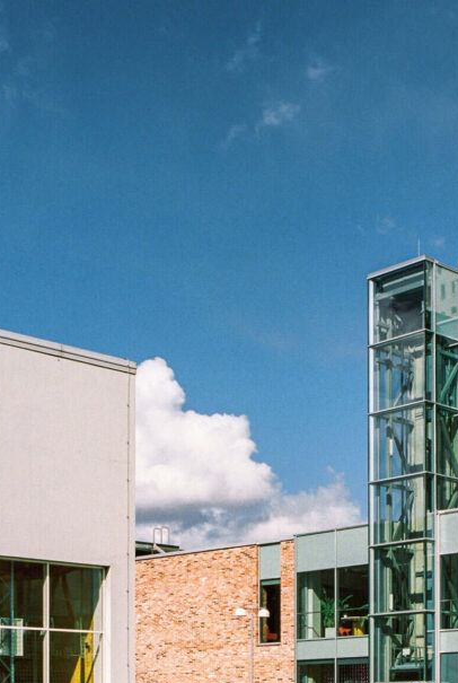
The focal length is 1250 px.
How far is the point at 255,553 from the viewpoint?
4700cm

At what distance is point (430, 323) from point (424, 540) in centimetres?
709

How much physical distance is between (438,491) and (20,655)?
15878 mm

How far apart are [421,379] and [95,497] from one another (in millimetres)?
13743

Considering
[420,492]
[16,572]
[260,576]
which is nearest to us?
[16,572]

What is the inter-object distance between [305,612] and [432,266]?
1318 centimetres

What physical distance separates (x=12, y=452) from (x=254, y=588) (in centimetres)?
1941

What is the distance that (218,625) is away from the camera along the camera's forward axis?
1880 inches

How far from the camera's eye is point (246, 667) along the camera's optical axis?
46.2 meters

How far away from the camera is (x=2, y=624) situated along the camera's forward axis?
28779 mm

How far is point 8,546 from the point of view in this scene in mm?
28922

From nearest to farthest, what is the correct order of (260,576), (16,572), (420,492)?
(16,572) < (420,492) < (260,576)

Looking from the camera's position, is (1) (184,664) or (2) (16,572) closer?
(2) (16,572)

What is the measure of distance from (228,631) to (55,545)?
1889cm

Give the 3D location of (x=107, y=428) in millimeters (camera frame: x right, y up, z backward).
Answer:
(-3078, -2212, -31820)

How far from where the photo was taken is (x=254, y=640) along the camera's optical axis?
152 feet

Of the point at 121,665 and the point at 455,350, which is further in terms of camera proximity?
the point at 455,350

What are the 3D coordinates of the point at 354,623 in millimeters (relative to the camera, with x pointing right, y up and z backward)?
(4292, -9635, -42207)

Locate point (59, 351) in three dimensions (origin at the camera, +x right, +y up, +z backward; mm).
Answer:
(-4181, -257, -31001)

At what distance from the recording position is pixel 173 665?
163 ft

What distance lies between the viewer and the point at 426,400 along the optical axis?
39892 millimetres

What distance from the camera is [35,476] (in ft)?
97.8

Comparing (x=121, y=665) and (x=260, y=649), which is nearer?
(x=121, y=665)
